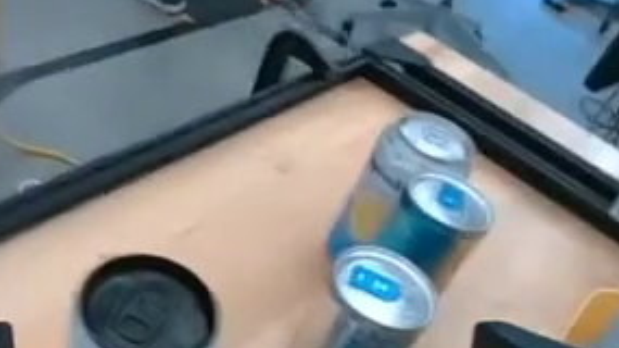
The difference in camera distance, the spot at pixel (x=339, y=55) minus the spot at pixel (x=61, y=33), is -156 centimetres.
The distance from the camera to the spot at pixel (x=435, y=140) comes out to 50 centimetres.
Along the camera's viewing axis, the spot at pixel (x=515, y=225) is 68 centimetres out.
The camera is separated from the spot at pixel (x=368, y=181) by 51 centimetres.
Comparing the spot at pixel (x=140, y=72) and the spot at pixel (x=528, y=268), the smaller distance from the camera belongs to the spot at pixel (x=528, y=268).
